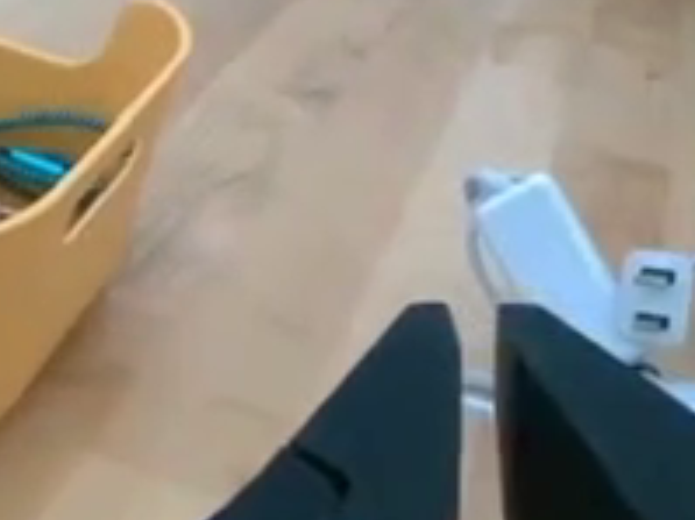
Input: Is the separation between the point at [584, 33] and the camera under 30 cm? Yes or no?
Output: No
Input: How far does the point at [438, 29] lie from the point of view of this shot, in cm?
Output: Its depth is about 55.5 cm.
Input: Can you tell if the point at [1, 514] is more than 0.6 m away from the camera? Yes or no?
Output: No
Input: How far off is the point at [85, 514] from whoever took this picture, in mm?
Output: 286 mm.
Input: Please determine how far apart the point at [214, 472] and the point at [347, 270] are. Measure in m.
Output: Close to 0.101 m.
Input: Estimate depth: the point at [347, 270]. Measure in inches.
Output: 15.1 in, roughly.
